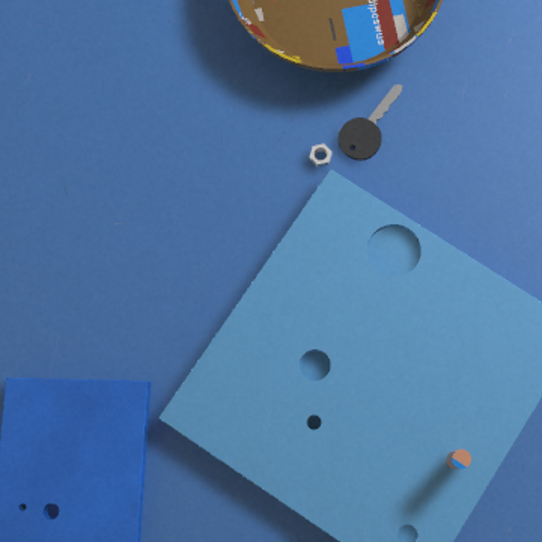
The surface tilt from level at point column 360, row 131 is 0 degrees.
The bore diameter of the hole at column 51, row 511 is 1cm.
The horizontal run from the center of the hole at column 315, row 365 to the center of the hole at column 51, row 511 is 18cm.
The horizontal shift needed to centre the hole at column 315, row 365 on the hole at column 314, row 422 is 3cm.
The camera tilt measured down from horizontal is 77 degrees.
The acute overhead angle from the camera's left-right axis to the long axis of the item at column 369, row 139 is 62 degrees.
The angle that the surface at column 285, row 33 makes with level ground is 0 degrees.
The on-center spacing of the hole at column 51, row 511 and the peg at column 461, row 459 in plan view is 24cm.
